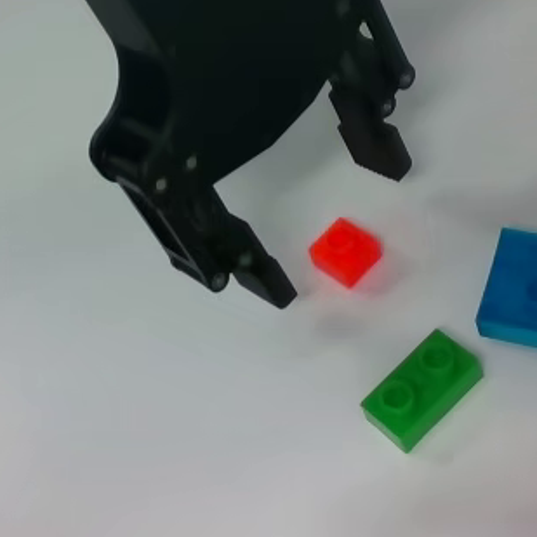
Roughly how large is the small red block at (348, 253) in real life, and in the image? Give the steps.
Physical span ≈ 1.9 cm
Opposite edges: (319, 234), (371, 269)
Span in the image = √((371 - 319)² + (269 - 234)²) = 63 px
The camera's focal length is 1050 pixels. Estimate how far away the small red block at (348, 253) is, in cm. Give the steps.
Depth = focal length · physical span / span in the image = 1050 · 1.9 / 63 = 31.7 cm
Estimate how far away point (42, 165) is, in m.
0.402
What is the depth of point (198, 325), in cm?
33.6
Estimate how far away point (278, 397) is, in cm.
31.2
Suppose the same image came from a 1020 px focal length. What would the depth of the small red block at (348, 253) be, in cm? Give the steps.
Depth = focal length · physical span / span in the image = 1020 · 1.9 / 63 = 30.8 cm
